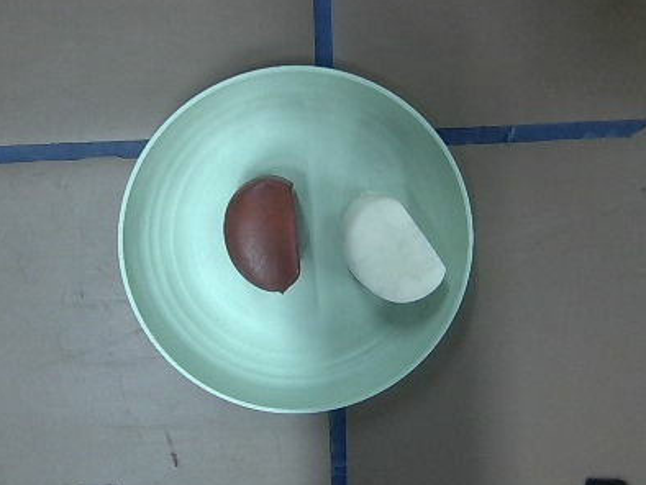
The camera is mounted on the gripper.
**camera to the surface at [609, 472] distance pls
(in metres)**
0.493 m

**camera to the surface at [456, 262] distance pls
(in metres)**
0.436 m

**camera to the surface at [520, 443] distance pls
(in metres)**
0.486 m

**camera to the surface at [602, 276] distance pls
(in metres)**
0.467 m

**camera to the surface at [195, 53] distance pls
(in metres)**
0.429 m

